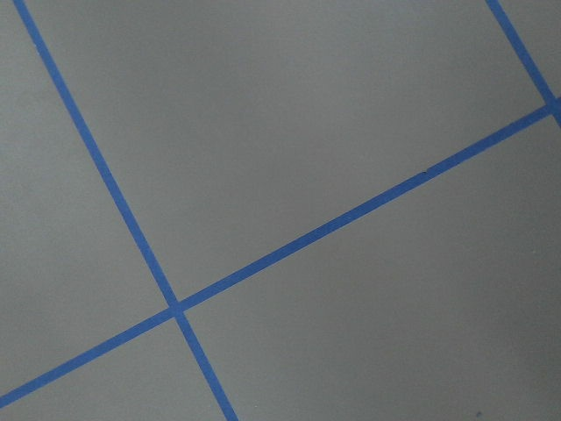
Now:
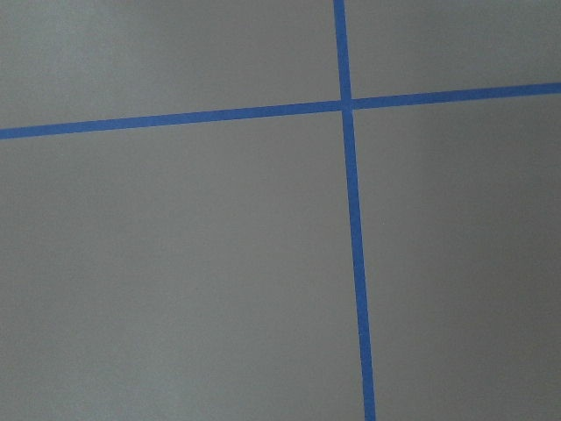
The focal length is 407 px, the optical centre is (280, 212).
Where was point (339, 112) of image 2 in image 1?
[173, 319]
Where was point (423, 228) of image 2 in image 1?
[295, 391]
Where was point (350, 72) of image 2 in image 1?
[167, 276]
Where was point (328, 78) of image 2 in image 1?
[150, 290]
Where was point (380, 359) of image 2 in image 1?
out of view
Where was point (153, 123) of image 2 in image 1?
[12, 397]
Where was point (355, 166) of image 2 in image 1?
[209, 360]
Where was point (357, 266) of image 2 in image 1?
out of view
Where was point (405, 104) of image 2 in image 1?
[229, 285]
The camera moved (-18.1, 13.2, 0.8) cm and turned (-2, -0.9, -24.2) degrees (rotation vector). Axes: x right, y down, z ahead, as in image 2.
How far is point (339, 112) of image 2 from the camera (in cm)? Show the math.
Match in image 1: (173, 319)
Lens distortion: small
With the camera's turn undone = (173, 319) rotated by (2, 0.9, 24.2) degrees = (149, 253)
Parallax in x = 149 - 339 = -190 px
Pixels from centre = 149 - 280 = -131 px
Depth = (focal length · move right - pixels from centre · move ahead) / parallax = (407 · (-18.1) - (-131) · 0.8) / (-190) = (-7366.7 - (-104.8)) / (-190) = -7261.9 / (-190) = 38.2 cm
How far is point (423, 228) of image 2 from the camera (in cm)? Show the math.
Match in image 1: (295, 391)
Lens distortion: small
With the camera's turn undone = (295, 391) rotated by (2, 0.9, 24.2) degrees = (230, 366)
Parallax in x = 230 - 423 = -193 px
Pixels from centre = 230 - 280 = -50 px
Depth = (focal length · move right - pixels from centre · move ahead) / parallax = (407 · (-18.1) - (-50) · 0.8) / (-193) = (-7366.7 - (-40)) / (-193) = -7326.7 / (-193) = 38.0 cm
